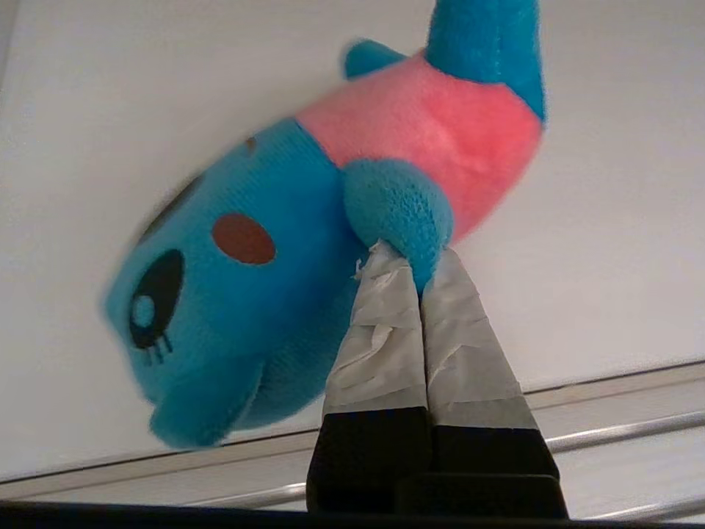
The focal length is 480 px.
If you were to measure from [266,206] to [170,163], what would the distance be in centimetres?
20.8

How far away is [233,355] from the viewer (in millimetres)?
142

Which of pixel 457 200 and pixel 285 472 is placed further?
pixel 285 472

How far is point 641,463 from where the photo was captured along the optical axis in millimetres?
241

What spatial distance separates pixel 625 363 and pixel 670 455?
5.0cm

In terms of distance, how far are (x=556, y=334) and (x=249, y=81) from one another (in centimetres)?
27.0

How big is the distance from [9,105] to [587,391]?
403mm

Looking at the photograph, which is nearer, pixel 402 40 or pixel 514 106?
pixel 514 106

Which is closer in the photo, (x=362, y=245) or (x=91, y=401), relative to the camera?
(x=362, y=245)

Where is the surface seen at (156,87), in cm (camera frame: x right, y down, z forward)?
(-14.1, -12.8, 35.1)

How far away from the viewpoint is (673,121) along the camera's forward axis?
1.085ft

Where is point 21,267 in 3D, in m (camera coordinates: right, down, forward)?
(-0.197, 0.002, 0.289)

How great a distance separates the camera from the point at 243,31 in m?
0.376

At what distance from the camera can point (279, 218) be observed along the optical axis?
0.141 m

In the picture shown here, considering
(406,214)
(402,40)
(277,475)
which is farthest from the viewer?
(402,40)

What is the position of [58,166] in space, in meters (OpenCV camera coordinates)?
(-0.194, -0.065, 0.321)

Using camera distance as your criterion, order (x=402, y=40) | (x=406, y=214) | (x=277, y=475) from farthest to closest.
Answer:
1. (x=402, y=40)
2. (x=277, y=475)
3. (x=406, y=214)

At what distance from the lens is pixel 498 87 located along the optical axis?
0.475 ft

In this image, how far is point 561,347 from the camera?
0.862ft

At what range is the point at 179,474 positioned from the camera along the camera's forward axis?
24.1cm

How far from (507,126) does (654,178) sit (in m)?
0.222

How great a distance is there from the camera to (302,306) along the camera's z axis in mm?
145

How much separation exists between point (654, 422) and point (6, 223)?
39.3 cm
